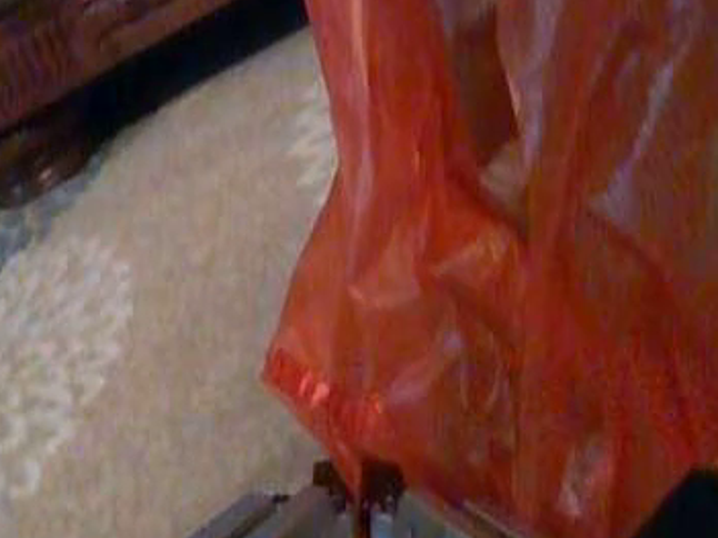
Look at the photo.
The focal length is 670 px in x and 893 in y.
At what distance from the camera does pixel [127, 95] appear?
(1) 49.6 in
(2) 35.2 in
(2) 35.2 in
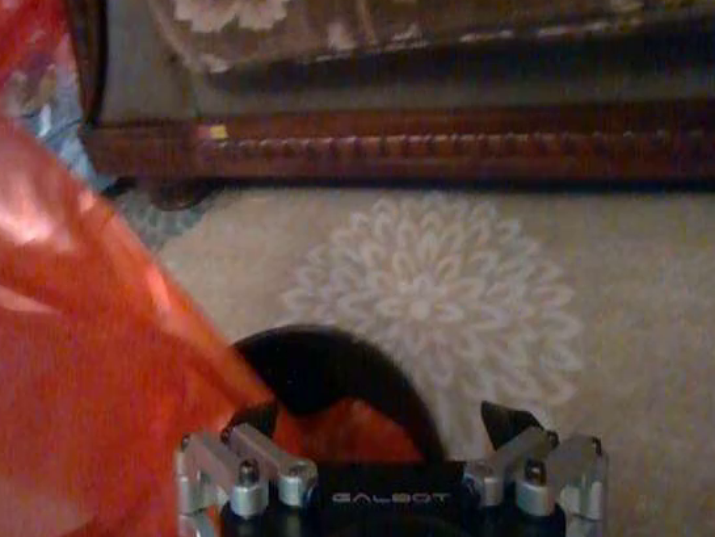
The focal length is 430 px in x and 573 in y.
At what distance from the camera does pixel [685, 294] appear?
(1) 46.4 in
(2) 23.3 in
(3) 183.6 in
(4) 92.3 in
(2) 23.3 in
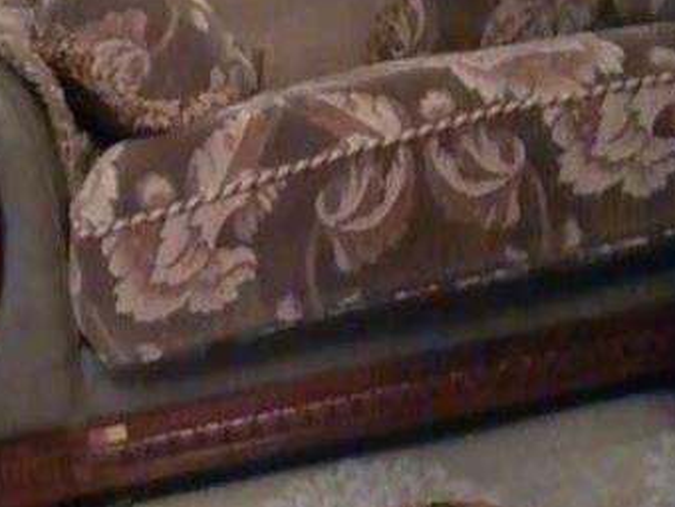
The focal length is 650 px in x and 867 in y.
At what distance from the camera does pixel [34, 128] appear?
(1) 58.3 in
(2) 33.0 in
(2) 33.0 in
